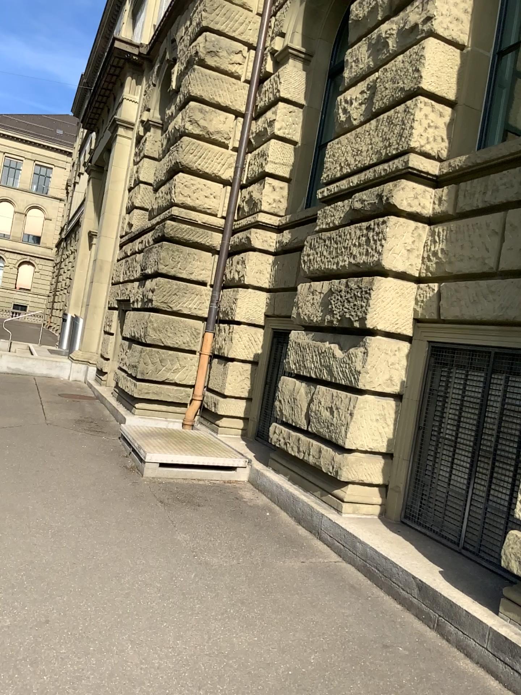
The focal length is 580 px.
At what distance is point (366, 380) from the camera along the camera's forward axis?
4.92m

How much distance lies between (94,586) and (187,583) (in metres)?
0.54

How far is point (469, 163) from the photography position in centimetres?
450

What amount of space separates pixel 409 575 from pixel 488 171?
9.80 ft

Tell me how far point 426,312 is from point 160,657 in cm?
323

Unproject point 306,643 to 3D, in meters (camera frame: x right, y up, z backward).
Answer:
(0.25, -1.61, -3.07)

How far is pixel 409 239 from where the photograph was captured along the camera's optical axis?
495 cm

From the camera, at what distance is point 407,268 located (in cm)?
492

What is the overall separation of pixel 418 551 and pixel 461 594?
0.70m

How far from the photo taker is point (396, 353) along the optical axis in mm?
4914

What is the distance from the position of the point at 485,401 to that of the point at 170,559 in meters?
2.52

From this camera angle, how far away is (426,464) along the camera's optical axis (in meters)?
4.88

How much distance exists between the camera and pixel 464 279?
4.41 meters

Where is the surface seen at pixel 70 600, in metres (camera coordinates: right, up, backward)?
(-1.01, -1.39, -3.10)

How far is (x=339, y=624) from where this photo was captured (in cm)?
335

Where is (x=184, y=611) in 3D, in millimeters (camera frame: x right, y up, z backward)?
(-413, -1492, -3184)

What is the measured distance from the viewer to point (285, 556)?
4.11 m
